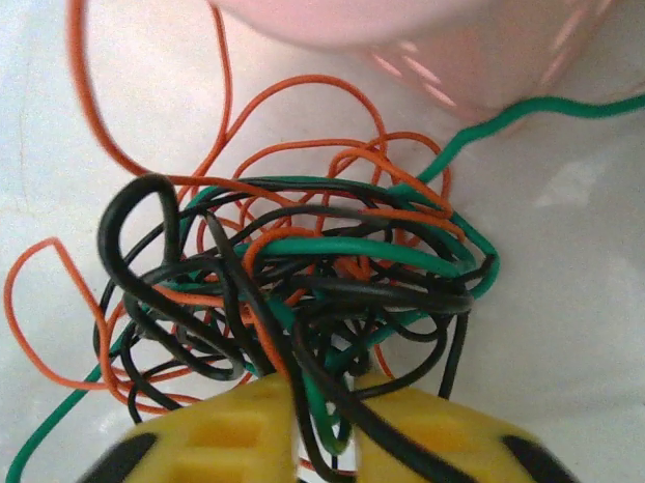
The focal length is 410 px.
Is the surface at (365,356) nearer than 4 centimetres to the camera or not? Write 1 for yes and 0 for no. 0
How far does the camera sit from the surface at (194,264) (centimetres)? 7.2 centimetres
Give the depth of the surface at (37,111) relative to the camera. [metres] 0.190 metres
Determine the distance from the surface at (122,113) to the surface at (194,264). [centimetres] 12.2 centimetres
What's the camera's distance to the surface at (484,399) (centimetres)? 10.2 centimetres
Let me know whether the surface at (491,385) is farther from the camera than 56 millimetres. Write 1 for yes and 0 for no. 1
